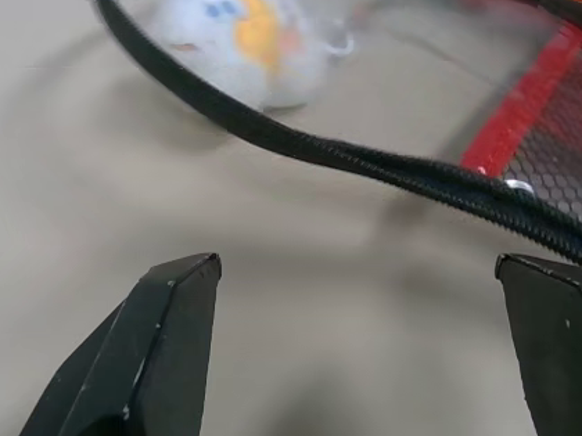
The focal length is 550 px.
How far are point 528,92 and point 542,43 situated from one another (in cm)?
4.0

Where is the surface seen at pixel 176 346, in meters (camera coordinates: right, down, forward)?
(-0.015, 0.017, 0.073)

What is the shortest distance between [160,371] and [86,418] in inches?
0.40

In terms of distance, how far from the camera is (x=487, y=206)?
12.0cm

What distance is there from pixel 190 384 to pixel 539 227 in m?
0.082

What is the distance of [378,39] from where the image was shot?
0.229 metres

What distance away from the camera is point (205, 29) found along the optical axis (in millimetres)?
172

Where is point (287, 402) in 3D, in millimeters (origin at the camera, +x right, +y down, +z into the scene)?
(-1, 39, 114)

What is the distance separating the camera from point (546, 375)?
82 mm

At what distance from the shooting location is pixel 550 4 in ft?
0.738

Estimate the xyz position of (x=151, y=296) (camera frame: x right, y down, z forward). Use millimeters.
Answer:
(-19, 11, 75)

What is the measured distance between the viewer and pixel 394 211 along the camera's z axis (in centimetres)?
16.1

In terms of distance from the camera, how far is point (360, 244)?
5.98 inches

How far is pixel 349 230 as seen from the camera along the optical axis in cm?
15.6

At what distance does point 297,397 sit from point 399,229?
0.202ft

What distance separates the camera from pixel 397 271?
14.4 centimetres
